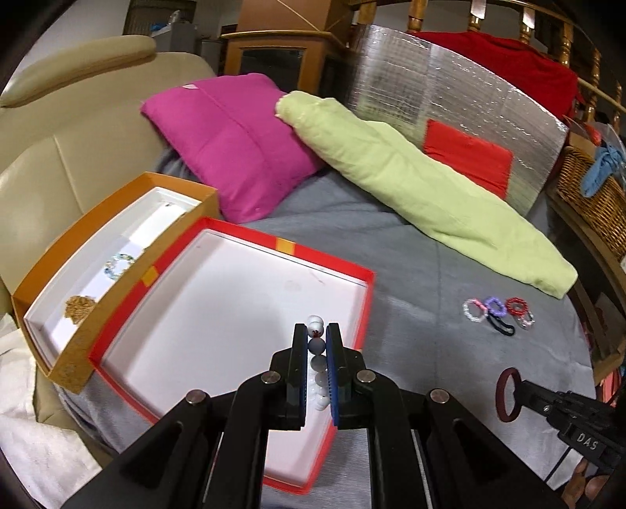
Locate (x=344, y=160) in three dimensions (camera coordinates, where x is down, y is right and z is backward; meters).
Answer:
(-0.204, 0.061, -0.420)

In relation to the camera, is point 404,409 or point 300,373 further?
point 300,373

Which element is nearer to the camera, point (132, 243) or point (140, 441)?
point (140, 441)

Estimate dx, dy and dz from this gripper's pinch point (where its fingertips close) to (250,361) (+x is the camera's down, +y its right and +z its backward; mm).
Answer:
(59, -62, -95)

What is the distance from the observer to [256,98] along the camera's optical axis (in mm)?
412

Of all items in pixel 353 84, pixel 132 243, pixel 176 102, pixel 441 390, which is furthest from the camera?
pixel 353 84

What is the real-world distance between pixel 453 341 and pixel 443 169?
56.8 cm

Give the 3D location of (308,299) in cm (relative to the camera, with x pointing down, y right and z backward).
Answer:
(3.7, -0.4, -29.0)

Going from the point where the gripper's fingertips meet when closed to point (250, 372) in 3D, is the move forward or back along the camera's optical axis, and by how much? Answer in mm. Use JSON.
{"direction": "forward", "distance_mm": 87}

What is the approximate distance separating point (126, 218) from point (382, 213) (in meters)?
0.49

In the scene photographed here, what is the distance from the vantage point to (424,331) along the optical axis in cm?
29.2

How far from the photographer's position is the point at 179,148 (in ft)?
1.17

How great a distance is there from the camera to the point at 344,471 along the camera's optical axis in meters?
0.16

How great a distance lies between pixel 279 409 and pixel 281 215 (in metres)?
0.38

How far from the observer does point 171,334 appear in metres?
0.23

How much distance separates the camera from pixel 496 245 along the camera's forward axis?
431mm

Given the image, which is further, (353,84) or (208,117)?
(353,84)

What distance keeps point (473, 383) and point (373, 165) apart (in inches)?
15.89

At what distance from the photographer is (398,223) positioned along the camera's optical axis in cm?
46.5

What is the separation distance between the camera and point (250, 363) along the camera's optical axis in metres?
0.22

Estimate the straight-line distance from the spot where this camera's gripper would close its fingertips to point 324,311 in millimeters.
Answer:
152

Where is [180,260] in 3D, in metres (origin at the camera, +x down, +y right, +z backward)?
(-0.012, -0.187, -0.303)

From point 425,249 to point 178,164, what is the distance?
0.54 metres

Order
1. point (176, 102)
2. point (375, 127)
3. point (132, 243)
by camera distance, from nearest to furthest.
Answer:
point (132, 243)
point (176, 102)
point (375, 127)

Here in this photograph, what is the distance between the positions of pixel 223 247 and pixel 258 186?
13.2 centimetres

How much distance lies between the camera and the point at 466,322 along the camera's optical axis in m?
0.31

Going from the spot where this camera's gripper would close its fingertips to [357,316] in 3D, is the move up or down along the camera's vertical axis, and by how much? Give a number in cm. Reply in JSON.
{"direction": "down", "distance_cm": 2.2}
